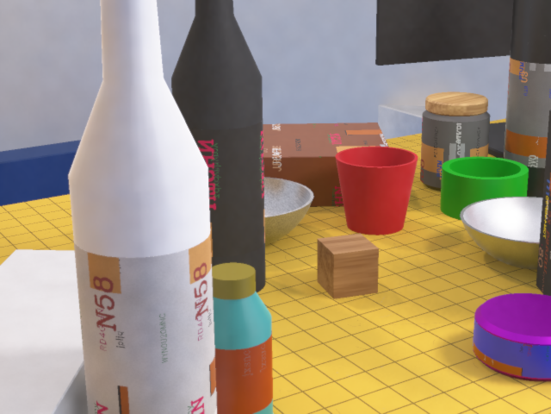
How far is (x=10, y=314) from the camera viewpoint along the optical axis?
642mm

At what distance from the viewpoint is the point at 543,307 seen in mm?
707

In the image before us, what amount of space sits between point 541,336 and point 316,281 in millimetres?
244

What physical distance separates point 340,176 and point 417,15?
0.337 metres

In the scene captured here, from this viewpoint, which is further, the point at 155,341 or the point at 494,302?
the point at 494,302

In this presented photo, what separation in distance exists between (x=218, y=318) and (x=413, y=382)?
0.167 metres

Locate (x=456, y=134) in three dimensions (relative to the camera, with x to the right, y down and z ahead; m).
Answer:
(0.205, -0.081, 1.073)

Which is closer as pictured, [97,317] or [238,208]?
[97,317]

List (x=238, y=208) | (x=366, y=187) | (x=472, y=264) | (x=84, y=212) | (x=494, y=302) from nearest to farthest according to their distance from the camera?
(x=84, y=212) < (x=494, y=302) < (x=238, y=208) < (x=472, y=264) < (x=366, y=187)

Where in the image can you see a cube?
(347, 266)

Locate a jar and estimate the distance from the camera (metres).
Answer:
(452, 132), 1.074 metres

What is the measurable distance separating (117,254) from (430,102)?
2.172 feet

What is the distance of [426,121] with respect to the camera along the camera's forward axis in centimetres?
109.4

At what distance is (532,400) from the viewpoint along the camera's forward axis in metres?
0.646

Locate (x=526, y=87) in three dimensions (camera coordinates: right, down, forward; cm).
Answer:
(27.4, -13.0, 103.5)

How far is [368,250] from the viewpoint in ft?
2.658

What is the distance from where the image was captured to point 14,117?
3431 mm

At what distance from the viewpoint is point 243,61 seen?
2.521 ft

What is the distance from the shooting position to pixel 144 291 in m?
0.502
